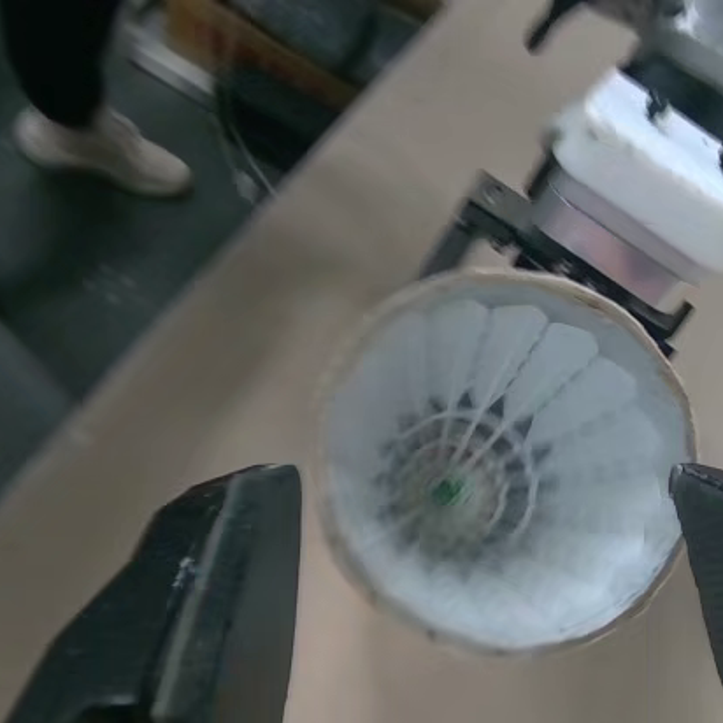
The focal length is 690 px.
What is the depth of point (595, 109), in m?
0.136
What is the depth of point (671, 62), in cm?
18.9
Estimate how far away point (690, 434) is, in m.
0.125
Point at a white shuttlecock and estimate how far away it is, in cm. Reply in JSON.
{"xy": [508, 422], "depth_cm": 15.1}
